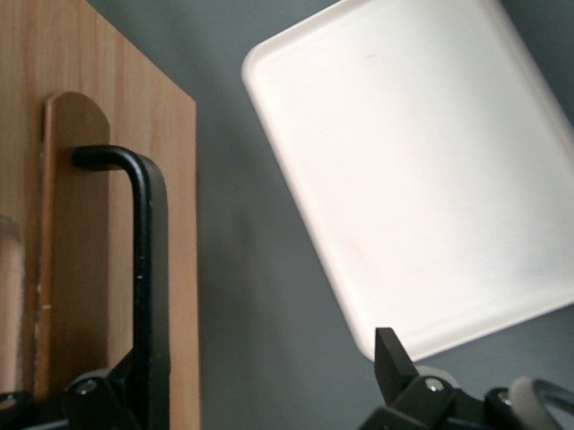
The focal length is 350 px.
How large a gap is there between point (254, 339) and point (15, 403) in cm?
30.4

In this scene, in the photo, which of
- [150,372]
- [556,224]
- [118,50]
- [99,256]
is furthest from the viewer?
[556,224]

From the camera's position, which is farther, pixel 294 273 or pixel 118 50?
pixel 294 273

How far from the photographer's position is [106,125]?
0.521 ft

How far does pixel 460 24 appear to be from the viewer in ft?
1.195

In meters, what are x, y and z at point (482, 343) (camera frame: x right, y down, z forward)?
(0.190, 0.127, 0.340)

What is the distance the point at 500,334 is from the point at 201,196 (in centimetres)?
34.7

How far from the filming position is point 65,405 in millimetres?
91

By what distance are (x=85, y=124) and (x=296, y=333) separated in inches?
11.71

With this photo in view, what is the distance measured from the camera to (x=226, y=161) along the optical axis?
401 mm

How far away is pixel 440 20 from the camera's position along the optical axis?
36.8 centimetres

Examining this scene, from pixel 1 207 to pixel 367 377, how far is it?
13.66 inches

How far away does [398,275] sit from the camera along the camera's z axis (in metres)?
0.358

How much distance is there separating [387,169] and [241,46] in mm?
226

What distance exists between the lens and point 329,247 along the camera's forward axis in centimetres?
37.3

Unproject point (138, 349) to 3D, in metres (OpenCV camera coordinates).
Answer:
(-0.050, 0.044, 0.112)

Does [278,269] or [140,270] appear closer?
[140,270]

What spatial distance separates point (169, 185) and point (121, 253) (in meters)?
0.067

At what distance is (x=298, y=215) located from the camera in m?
0.382

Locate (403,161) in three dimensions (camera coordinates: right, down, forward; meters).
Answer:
(0.119, -0.057, 0.365)

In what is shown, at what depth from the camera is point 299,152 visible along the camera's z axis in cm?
38.6

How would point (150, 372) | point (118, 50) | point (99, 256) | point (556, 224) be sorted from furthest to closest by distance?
point (556, 224) > point (118, 50) > point (99, 256) > point (150, 372)

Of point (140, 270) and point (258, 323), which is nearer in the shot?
point (140, 270)
